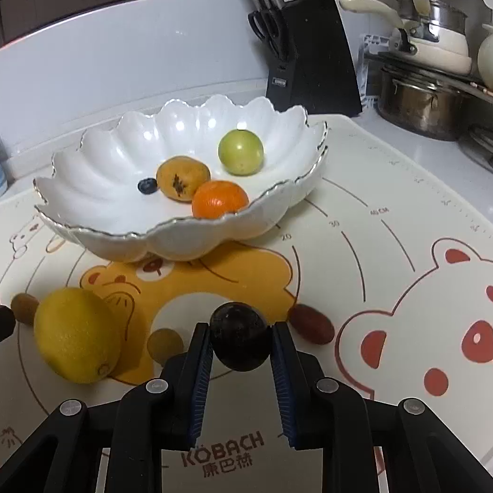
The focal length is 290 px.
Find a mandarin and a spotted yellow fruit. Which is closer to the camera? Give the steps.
Mandarin: pixel (220, 198), depth ≈ 21.9 cm
Spotted yellow fruit: pixel (182, 178), depth ≈ 24.7 cm
Comparison: 21.9 < 24.7
Answer: mandarin
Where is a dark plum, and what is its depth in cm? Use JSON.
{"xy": [238, 335], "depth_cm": 10.7}
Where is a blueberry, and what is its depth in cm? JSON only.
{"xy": [146, 187], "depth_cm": 28.7}
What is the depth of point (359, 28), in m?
0.40
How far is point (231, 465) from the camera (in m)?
0.12
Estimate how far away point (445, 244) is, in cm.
22.6
